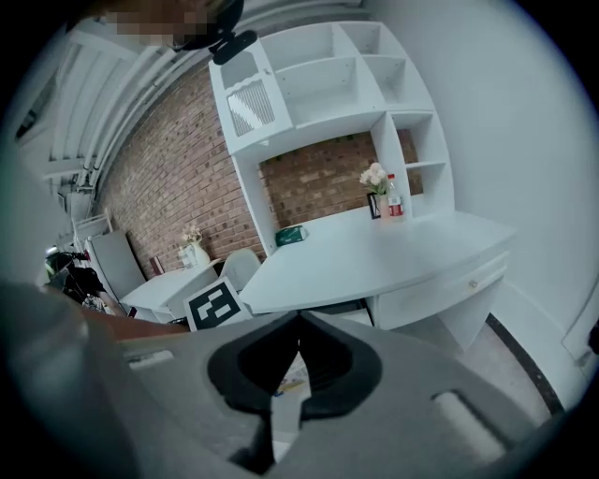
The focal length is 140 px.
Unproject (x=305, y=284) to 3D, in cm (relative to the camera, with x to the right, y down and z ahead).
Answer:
(1.6, 13.3, 38.3)

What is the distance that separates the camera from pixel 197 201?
96.6 cm

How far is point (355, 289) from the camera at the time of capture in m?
0.30

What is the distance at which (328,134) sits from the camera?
62.7cm

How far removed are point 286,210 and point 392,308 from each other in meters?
0.79

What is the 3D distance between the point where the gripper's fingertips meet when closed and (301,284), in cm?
29.4

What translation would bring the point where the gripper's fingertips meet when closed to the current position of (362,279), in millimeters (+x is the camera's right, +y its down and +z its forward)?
(164, 51, 220)

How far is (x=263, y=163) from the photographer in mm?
838

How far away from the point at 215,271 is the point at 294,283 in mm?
947

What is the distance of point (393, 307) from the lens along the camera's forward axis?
29.3 cm

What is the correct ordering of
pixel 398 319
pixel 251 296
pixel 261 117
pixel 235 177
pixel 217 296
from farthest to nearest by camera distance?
pixel 235 177
pixel 261 117
pixel 251 296
pixel 398 319
pixel 217 296

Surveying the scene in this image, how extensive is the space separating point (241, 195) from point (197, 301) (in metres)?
0.92

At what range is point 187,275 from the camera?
2.917ft

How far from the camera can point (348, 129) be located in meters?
0.61

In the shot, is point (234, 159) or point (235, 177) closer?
point (234, 159)

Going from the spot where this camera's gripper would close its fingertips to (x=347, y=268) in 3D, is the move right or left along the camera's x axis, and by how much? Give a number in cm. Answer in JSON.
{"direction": "right", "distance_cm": 14.8}

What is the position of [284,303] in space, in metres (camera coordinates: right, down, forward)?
(-0.039, 0.165, 0.330)

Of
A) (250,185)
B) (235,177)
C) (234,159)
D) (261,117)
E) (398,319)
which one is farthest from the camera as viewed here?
(235,177)

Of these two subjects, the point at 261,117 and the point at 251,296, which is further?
the point at 261,117

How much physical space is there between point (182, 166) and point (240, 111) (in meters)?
0.80

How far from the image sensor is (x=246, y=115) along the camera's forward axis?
0.48 metres

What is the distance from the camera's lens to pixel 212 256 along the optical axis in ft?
3.62

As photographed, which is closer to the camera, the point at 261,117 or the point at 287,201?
the point at 261,117

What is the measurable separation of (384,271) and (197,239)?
1180 mm

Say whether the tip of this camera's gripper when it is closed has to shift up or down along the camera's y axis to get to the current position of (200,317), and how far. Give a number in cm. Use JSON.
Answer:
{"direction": "down", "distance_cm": 3.4}

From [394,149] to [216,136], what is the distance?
44.20 inches

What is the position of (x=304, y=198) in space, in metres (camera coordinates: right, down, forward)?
(0.032, -0.252, 0.888)
